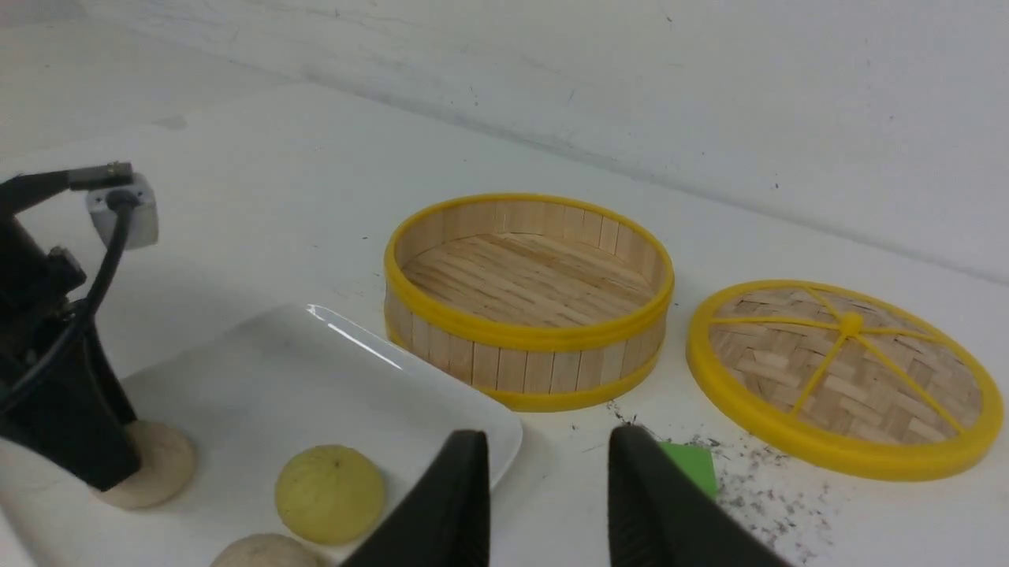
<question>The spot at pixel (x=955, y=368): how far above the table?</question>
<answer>24 mm.</answer>
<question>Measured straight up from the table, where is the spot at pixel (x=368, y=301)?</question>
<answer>0 mm.</answer>
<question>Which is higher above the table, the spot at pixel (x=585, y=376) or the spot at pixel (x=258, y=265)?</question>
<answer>The spot at pixel (x=585, y=376).</answer>
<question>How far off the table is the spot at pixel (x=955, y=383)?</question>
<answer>24 mm.</answer>
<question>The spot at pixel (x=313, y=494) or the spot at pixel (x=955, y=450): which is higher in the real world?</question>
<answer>The spot at pixel (x=313, y=494).</answer>
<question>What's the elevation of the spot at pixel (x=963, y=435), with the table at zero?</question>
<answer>19 mm.</answer>
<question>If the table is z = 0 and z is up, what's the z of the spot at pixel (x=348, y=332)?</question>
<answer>17 mm.</answer>
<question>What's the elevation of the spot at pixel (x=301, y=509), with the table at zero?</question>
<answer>36 mm.</answer>
